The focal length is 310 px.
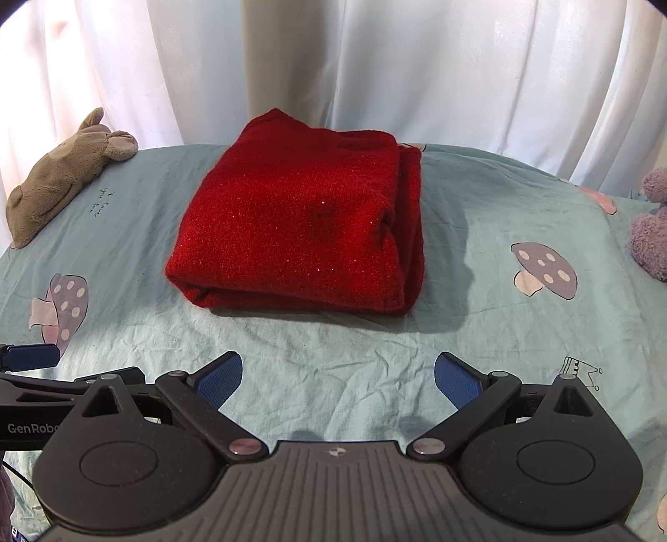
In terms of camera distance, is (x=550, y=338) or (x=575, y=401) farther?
(x=550, y=338)

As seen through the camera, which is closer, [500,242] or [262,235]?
[262,235]

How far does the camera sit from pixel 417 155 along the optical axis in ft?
1.131

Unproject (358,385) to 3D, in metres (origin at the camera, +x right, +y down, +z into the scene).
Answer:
(0.015, 0.081, 0.235)

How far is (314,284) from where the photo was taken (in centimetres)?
23.0

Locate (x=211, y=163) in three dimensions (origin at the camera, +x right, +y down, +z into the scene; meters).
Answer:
(-0.210, -0.197, 0.453)

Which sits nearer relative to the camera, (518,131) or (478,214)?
(478,214)

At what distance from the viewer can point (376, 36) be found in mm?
362

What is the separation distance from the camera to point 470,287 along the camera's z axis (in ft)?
0.971

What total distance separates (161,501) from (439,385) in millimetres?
116

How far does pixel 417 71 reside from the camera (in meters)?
0.411

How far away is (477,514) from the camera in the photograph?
3.7cm

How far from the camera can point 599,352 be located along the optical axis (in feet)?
0.799

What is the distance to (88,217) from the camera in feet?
1.280

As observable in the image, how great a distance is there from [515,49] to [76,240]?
2.511 feet

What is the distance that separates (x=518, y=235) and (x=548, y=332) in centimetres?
14.1

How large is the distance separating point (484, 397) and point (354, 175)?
0.234 metres
